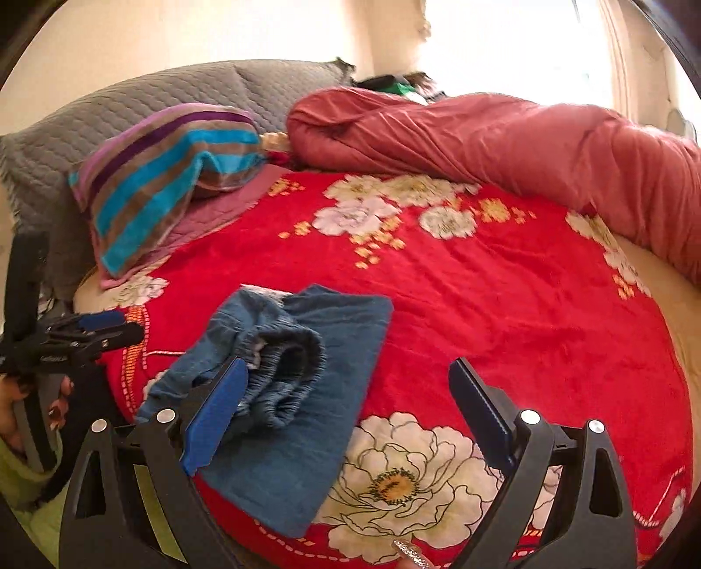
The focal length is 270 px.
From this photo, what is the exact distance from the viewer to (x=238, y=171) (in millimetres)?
657

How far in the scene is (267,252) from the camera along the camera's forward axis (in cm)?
44.0

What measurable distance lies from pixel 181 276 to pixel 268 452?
378mm

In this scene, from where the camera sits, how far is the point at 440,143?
1.840ft

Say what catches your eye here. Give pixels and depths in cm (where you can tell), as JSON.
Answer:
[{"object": "elastic waistband", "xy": [285, 368], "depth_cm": 21.3}, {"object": "grey headboard", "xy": [132, 110]}, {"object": "striped towel", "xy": [167, 184], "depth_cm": 48.9}, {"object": "rolled pinkish-red duvet", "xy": [504, 145], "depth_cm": 47.4}]

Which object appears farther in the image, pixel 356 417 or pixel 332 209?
pixel 332 209

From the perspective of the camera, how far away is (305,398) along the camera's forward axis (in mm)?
200

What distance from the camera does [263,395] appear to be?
17.7cm

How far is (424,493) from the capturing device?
0.137 metres

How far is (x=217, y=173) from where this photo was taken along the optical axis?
58.1 cm

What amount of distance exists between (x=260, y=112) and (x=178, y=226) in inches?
31.36

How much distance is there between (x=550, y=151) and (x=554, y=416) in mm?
571

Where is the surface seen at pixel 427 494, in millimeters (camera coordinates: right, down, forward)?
(53, 139, 135)

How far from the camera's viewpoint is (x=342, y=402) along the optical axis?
0.192 m

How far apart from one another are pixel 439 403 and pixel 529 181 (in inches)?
21.33

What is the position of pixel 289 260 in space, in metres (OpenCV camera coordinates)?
(-0.090, -0.042, 0.406)

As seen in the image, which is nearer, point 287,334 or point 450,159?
point 287,334

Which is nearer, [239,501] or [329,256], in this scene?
[239,501]
